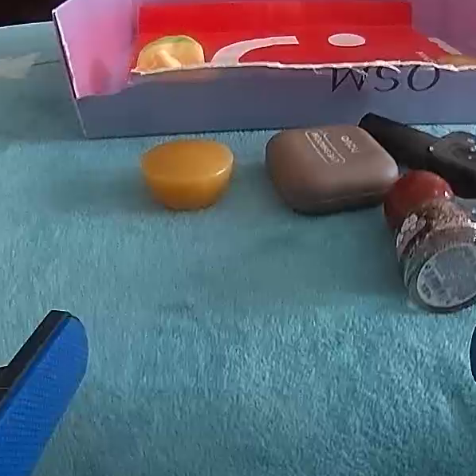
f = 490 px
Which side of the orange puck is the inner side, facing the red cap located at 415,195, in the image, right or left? Right.
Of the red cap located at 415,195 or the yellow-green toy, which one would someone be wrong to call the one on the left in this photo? The red cap.
